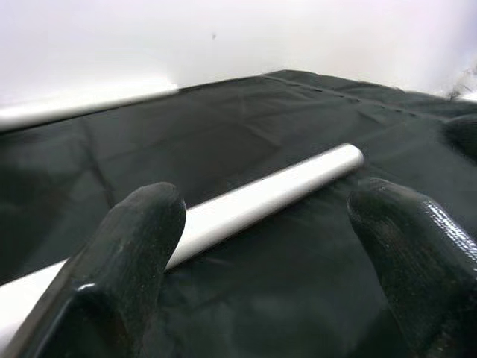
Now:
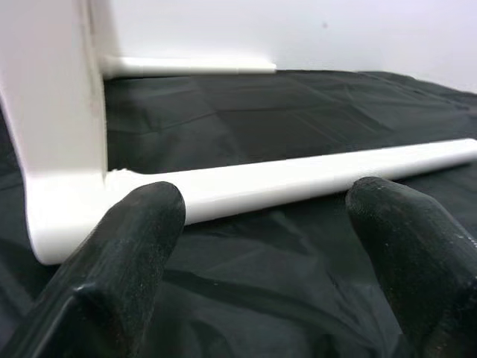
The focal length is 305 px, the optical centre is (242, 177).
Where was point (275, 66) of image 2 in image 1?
[176, 85]
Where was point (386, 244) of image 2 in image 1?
on the gripper
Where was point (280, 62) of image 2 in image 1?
[179, 80]
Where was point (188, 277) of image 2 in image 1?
out of view
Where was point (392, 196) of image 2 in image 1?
on the gripper
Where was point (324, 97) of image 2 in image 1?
[219, 116]
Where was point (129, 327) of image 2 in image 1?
on the gripper
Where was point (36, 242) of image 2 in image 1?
out of view
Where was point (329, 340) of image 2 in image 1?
out of view
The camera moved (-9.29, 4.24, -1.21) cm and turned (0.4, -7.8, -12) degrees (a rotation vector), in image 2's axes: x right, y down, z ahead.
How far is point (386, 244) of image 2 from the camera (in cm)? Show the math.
In image 1: it moves with the camera, so can't triangulate
Depth ~ 7.8 cm
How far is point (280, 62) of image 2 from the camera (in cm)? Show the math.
In image 1: (179, 80)
Lens distortion: small
Corrected for the turn = (179, 80) rotated by (-0.4, 7.8, 12) degrees = (242, 77)
Parallax in x = 242 - 280 = -38 px
Pixels from centre = 242 - 242 = 0 px
Depth = (focal length * move right - pixels from centre * move ahead) / parallax = (305 * (-9.29) - 0 * (-1.21)) / (-38) = (-2833.45 - 0) / (-38) = -2833.45 / (-38) = 74.6 cm
